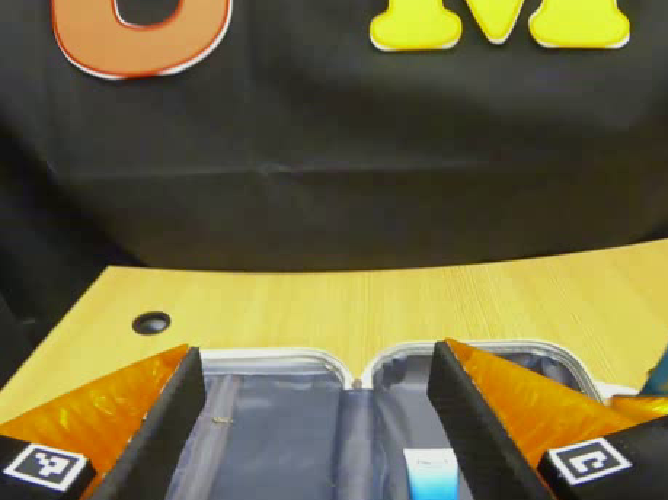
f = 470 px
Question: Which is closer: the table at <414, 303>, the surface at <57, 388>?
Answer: The surface at <57, 388>.

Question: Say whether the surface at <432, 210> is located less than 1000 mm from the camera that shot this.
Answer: Yes.

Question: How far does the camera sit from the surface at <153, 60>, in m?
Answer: Roughly 0.498 m.

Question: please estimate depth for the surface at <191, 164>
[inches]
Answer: Roughly 22.4 in.

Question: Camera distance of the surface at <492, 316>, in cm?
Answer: Roughly 54.1 cm.

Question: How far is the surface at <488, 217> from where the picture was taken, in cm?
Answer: Roughly 59.9 cm.

